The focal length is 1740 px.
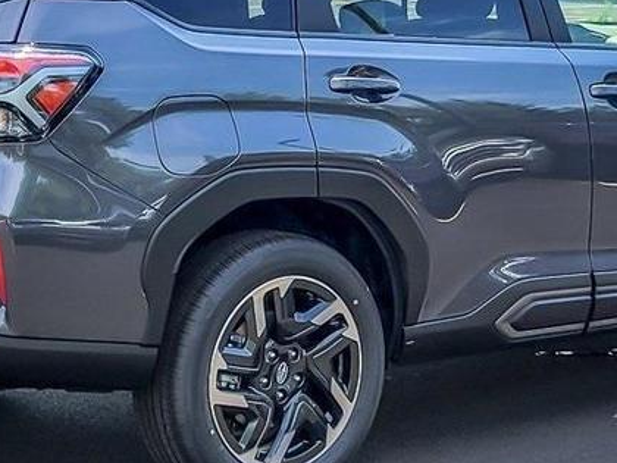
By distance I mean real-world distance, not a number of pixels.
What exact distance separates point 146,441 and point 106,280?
0.57m

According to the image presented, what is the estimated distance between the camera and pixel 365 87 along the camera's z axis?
4.92m

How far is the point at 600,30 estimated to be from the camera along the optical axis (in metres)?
5.67

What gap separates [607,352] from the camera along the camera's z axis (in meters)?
6.85

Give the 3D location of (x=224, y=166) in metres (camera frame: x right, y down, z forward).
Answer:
(-0.23, -0.17, 4.65)

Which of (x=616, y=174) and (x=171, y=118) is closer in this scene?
(x=171, y=118)

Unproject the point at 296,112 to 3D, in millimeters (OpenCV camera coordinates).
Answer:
(-34, -328, 4799)

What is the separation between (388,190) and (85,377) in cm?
102

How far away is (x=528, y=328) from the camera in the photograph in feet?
17.8

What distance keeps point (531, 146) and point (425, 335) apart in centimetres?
66

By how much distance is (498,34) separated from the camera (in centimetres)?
535

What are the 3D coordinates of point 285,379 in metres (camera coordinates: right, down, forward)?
(-0.06, 0.42, 4.95)

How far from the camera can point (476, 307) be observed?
17.2 ft

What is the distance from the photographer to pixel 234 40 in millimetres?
4752

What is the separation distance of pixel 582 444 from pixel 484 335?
0.58 m

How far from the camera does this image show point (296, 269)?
191 inches

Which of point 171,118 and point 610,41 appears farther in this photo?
point 610,41

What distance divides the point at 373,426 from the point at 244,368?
106 cm

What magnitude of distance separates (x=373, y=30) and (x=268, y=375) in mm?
1056

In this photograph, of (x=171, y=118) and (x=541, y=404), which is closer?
(x=171, y=118)

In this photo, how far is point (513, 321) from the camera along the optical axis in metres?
5.35
